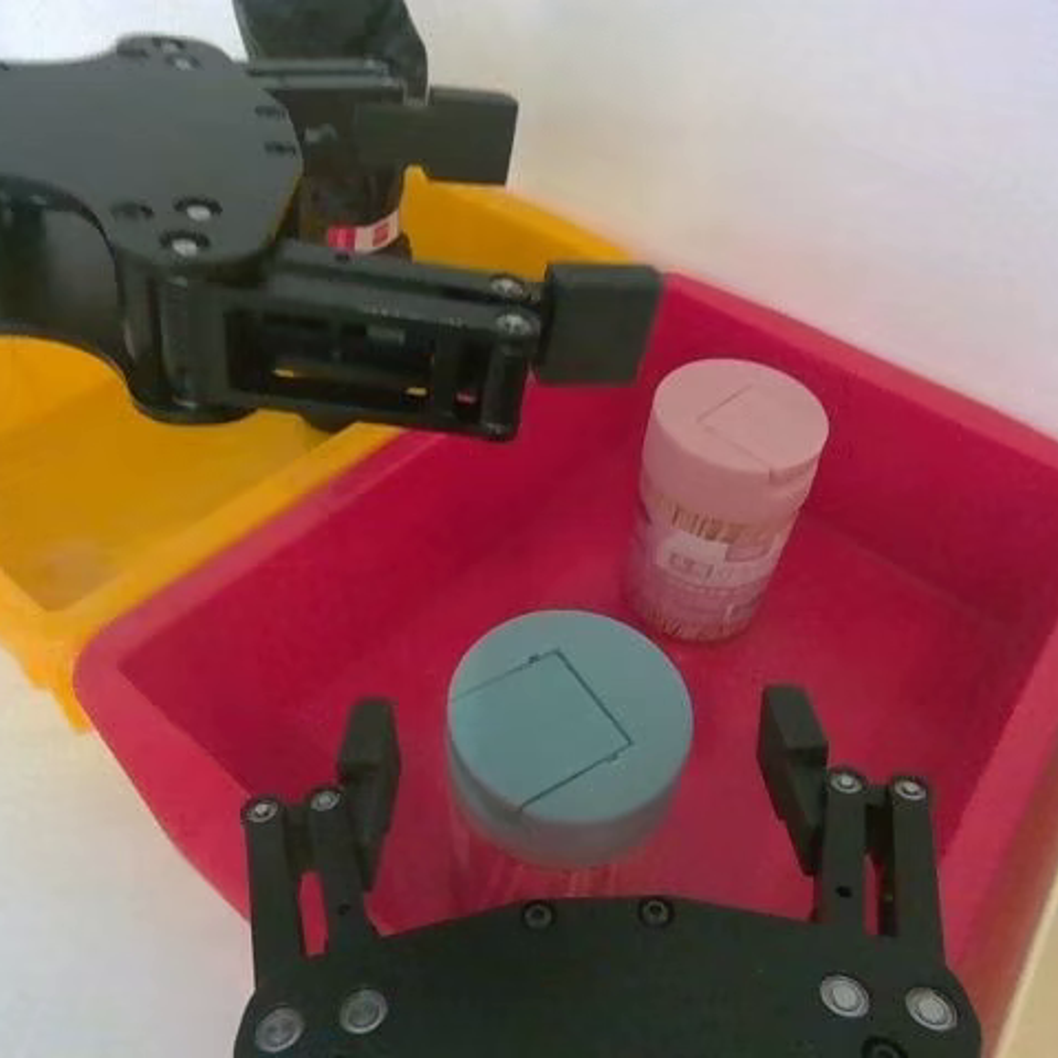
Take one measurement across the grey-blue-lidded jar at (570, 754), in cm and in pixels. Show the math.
Real span ≈ 4.7 cm
Edge pixels: (451, 764), (690, 746)
Span in pixels = √((690 - 451)² + (764 - 746)²) = 240 px
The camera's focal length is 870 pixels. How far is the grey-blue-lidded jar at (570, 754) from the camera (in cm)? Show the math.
Distance from the camera = focal length × real span / span in pixels = 870 × 4.7 / 240 = 17.0 cm
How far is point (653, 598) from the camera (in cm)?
27.9
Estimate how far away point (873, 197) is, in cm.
27.5
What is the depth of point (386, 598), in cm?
26.5
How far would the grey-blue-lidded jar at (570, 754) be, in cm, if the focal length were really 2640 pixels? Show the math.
Distance from the camera = focal length × real span / span in pixels = 2640 × 4.7 / 240 = 51.7 cm
